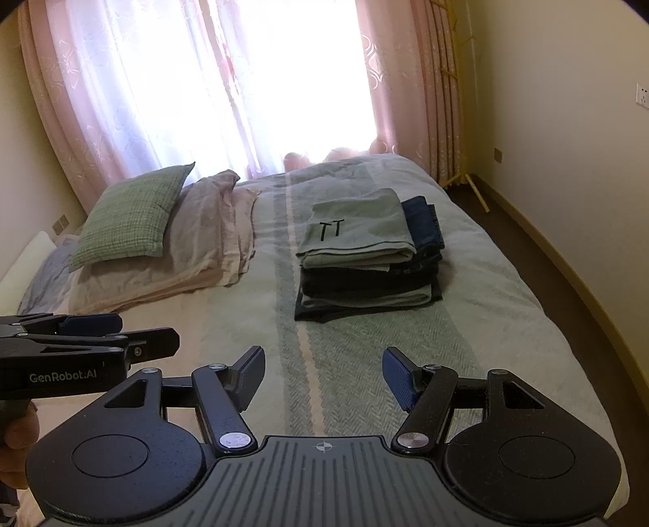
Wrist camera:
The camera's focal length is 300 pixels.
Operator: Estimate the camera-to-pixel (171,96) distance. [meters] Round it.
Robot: 1.4m
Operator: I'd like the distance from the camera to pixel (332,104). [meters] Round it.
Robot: 1.6m
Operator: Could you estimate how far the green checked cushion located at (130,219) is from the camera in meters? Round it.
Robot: 0.8m
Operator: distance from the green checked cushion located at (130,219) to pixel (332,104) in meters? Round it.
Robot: 1.3m
